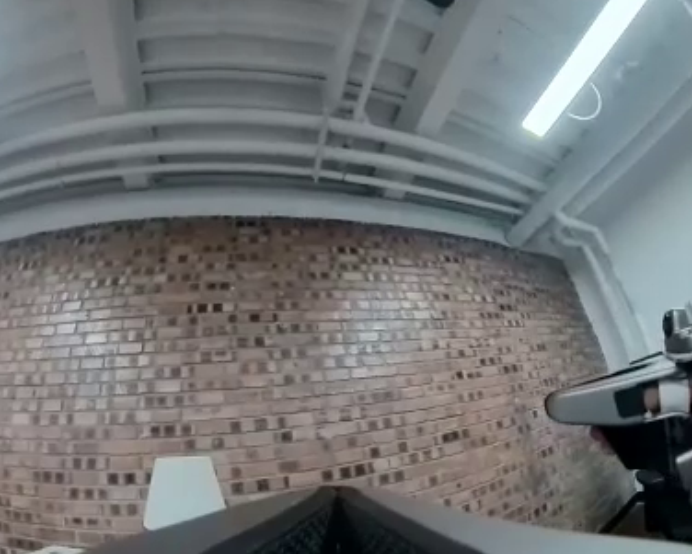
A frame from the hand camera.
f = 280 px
Query: How far is the surface at (391, 138) away from the surface at (196, 247)? Roughly is fine.
Result: approx 1.2 m
Query: In terms of depth, which comes first from the camera: the surface at (275, 192) or the surface at (208, 464)?
Result: The surface at (208, 464) sits closer.
Query: Depth to the surface at (196, 247), please. Roughly is fine.
Result: Depth: 1.4 m.
Query: Compute the norm of the vector from the surface at (172, 188) to the surface at (571, 440). Roughly is fine.
Result: 3.0 m
Query: How far are the surface at (208, 464) and the surface at (275, 192) from each other? Roughly is fine.
Result: That's roughly 1.6 m.
Query: does the surface at (216, 155) exceed 2 m in distance from the camera
Result: no
Query: The surface at (172, 188) — depth? Roughly is fine.
Result: The surface at (172, 188) sits about 1.6 m away.
Query: I want to know how far the surface at (571, 440) is from the camera. Roughly is fine.
Result: The surface at (571, 440) sits about 1.3 m away.
